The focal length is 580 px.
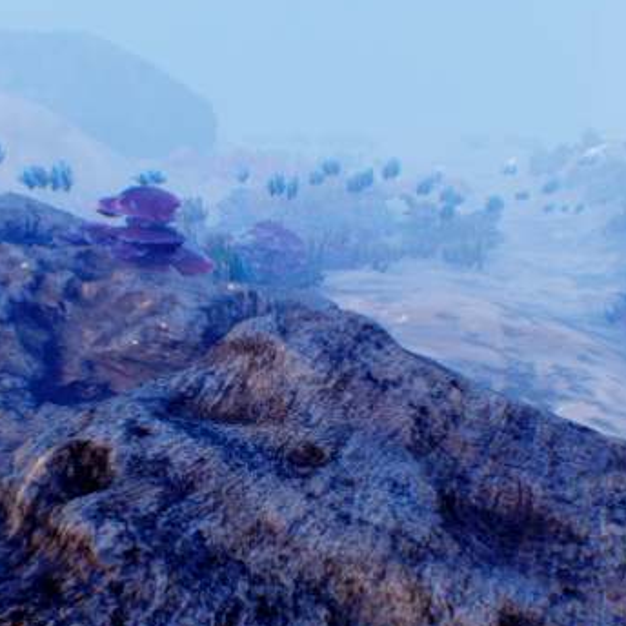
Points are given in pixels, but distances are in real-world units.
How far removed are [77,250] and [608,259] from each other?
16.1 meters

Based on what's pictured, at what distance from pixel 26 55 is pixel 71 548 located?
36.3 m

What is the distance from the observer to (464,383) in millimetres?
3001

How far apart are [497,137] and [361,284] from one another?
44.9 metres

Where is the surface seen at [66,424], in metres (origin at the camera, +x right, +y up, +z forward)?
(-1.03, -0.47, 2.28)

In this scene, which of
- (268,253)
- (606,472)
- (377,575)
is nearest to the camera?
(377,575)

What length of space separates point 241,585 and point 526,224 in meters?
22.9

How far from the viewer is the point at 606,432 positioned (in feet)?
20.3

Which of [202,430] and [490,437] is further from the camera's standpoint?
[490,437]

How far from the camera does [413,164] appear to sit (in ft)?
120

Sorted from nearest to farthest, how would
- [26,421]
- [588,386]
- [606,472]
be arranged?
[606,472] → [26,421] → [588,386]

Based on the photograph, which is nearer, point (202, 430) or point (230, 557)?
point (230, 557)

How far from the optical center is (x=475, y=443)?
8.70ft

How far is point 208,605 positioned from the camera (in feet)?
4.87

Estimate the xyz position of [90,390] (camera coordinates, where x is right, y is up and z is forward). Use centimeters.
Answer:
(-204, -71, 509)

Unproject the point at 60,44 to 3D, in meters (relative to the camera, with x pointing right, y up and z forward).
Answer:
(-13.23, 13.53, 32.01)

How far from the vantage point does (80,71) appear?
31306mm

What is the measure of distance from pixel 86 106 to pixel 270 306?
29317 mm

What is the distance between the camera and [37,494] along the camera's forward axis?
1.85m

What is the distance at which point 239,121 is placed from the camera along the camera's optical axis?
71.1 m

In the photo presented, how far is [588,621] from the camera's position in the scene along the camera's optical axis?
73.7 inches

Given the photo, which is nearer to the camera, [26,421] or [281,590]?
[281,590]

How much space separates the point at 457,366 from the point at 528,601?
566cm
